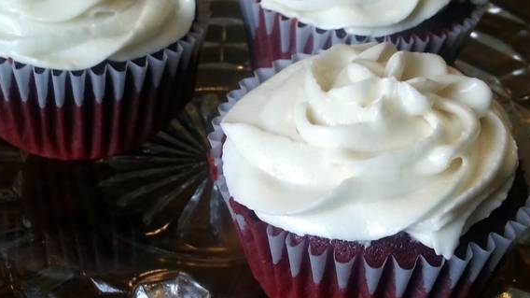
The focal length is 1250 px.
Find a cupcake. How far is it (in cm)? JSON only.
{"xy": [374, 189], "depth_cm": 24.6}
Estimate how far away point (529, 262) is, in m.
0.297
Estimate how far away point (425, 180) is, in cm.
24.7
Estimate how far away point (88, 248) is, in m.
0.300
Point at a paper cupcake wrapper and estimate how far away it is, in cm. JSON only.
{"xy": [356, 276], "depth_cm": 25.8}
